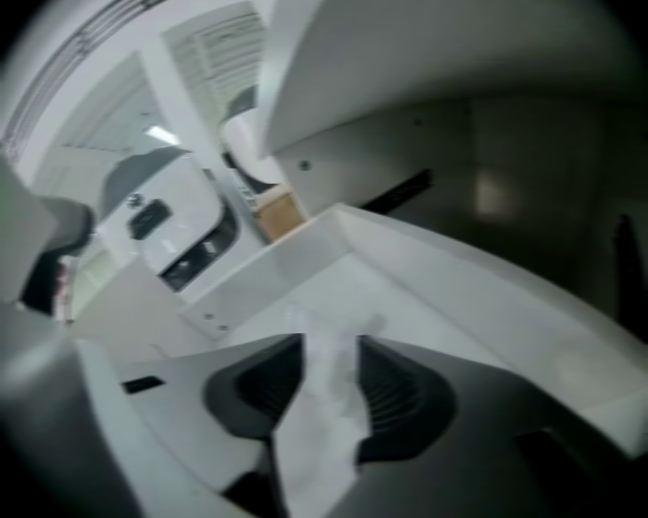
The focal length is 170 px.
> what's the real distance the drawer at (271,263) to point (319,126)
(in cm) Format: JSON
{"answer_cm": 18.9}
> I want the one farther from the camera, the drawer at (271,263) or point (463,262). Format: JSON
{"answer": "drawer at (271,263)"}
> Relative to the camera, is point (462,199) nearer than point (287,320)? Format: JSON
{"answer": false}
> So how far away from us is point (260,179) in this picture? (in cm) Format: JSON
{"answer_cm": 57.4}
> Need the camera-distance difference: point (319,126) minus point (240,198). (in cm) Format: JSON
{"answer_cm": -96.1}
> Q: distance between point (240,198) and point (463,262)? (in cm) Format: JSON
{"answer_cm": 133.4}
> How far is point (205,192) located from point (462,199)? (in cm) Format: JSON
{"answer_cm": 88.8}
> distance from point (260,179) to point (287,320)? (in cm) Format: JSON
{"answer_cm": 55.2}
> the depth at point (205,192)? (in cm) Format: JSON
{"answer_cm": 55.1}
